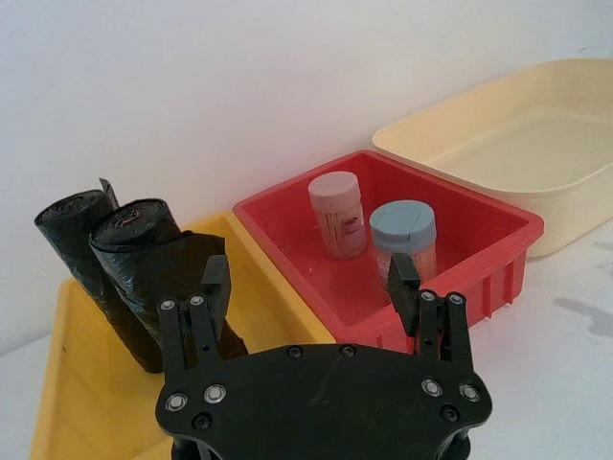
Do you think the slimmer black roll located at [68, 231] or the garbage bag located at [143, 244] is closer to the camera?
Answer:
That's the garbage bag.
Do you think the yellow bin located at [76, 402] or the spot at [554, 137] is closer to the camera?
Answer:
That's the yellow bin located at [76, 402].
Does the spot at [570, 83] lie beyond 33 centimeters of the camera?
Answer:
yes
